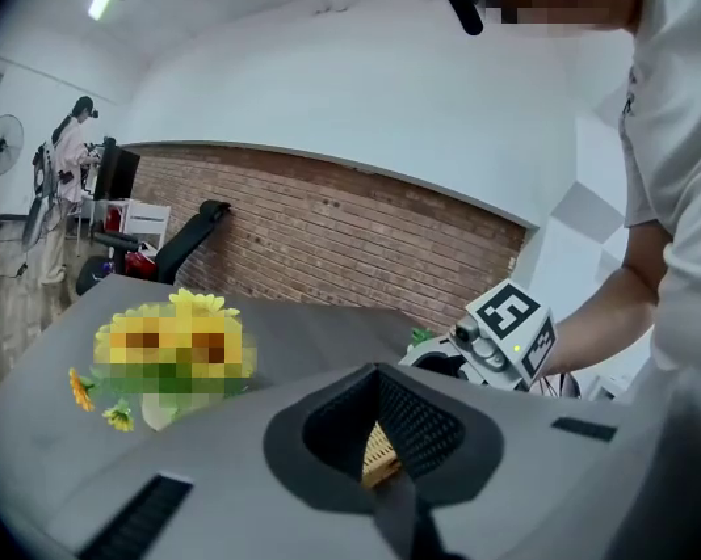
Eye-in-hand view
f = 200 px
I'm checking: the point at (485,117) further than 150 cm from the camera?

No

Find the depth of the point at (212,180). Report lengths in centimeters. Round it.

131

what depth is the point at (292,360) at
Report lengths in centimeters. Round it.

43

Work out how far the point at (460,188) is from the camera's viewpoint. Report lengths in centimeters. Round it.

79

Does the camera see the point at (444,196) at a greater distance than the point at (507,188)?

Yes

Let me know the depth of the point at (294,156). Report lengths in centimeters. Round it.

112

